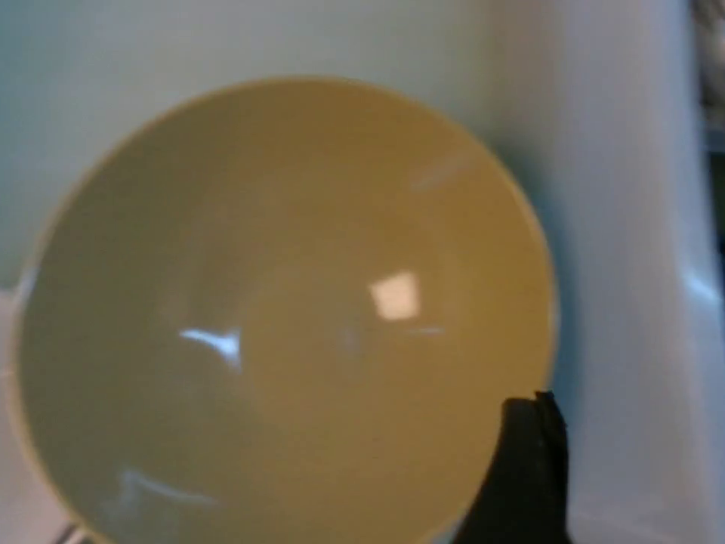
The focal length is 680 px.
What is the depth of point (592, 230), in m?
0.350
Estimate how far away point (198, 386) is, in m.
0.330
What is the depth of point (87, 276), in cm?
28.8
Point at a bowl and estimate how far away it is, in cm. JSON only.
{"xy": [287, 314], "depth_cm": 36.8}
